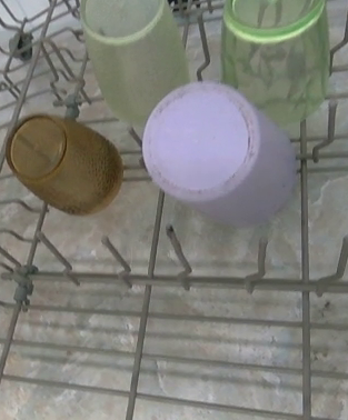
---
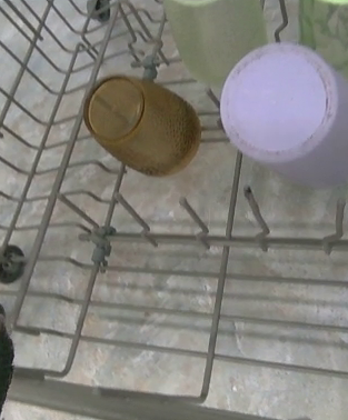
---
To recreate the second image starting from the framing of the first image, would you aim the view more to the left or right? left
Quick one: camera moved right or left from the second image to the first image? right
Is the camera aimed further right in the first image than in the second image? yes
